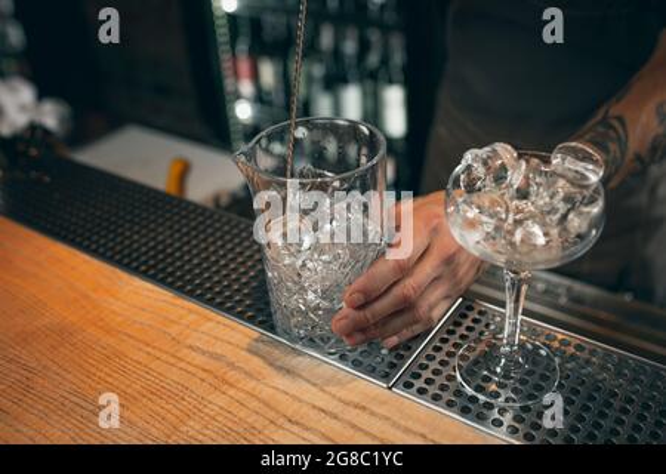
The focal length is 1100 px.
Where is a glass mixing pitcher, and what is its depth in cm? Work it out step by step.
Location: (317, 219)
Edge pixels: (308, 344), (323, 119)
Size in pixels = sqrt((323 - 308)**2 + (344 - 119)**2) = 225 px
Physical size ~ 14.5 cm
Depth = focal length * physical size / size in pixels = 1100 * 14.5 / 225 = 70.9 cm
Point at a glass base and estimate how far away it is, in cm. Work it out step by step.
Location: (506, 372)
Edge pixels: (456, 366), (558, 376)
Size in pixels = sqrt((558 - 456)**2 + (376 - 366)**2) = 102 px
Physical size ~ 6.4 cm
Depth = focal length * physical size / size in pixels = 1100 * 6.4 / 102 = 69.0 cm
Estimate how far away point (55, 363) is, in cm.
71.6
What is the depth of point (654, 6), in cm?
94.0
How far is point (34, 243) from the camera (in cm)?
85.3
